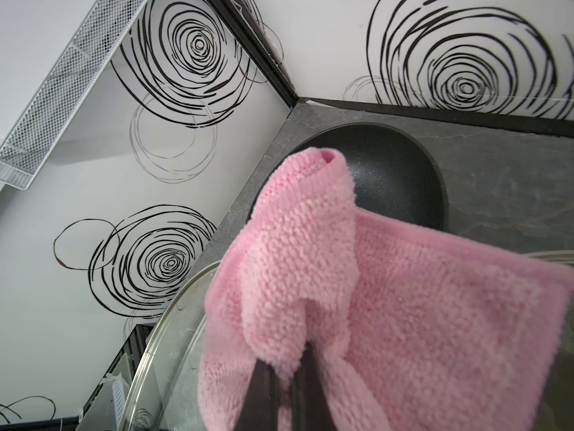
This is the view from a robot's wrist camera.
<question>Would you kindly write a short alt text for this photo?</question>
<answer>A fuzzy pink cloth is held up in front of a dark round pan on a grey counter, with black swirl patterns on the white walls.</answer>
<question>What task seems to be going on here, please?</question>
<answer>Picking up or moving a cloth</answer>
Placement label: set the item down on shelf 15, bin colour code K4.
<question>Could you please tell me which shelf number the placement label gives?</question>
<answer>Shelf 15</answer>
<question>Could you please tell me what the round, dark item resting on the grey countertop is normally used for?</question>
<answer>It looks like a pan, which is normally used for cooking food.</answer>
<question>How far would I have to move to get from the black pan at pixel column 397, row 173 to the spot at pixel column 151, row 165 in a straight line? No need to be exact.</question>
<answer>That's roughly 519mm.</answer>
